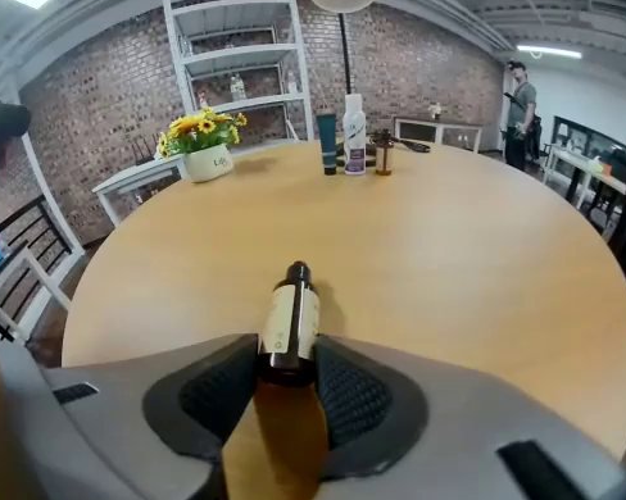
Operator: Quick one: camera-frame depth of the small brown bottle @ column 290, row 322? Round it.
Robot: 10 centimeters
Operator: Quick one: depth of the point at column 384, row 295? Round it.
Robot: 14 centimeters
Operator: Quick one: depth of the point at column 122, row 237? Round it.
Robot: 25 centimeters
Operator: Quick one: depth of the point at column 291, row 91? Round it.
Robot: 138 centimeters
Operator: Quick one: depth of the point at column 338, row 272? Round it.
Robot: 17 centimeters
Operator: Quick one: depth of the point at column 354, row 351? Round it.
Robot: 9 centimeters
